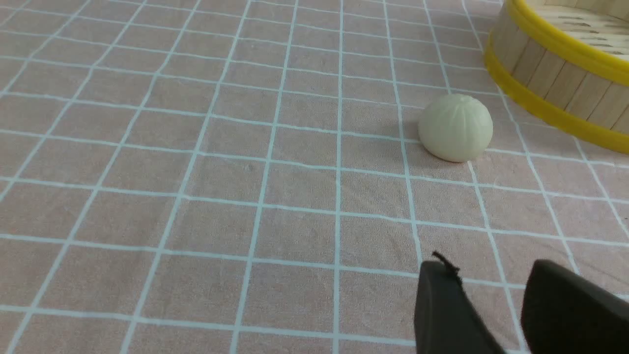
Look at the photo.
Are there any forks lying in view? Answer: No, there are no forks in view.
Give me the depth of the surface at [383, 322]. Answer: About 22.5 cm.
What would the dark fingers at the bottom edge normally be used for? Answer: They are normally used for gripping and picking up objects.
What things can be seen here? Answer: A pale green roundish object, part of a yellow-rimmed round container, a gridded surface and dark gripper fingers.
